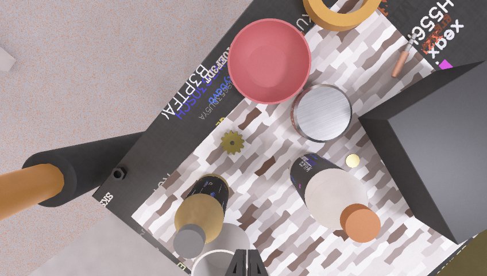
Q1. Say whether the nut is less than 200 millimeters from the pincer tips. (Y/N)
A1. N

Q2. How much should the claw move across and up or down to aim at the gear? [mm] Digits only. Count right and up as positive.
A2. [-25, 17]

Q3. From the camera, how far is the bottle at (334, 196)? [mm] Digits only.
A3. 248

Q4. Is my end effector aligned on the bottle at (334, 196) inside 40 millimeters? (Y/N)
A4. N

Q5. Give the two-axis move, ignoring depth, that centers the gripper on the bowl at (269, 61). [mm] Digits only. Use signs: + is right and up.
A5. [32, 148]

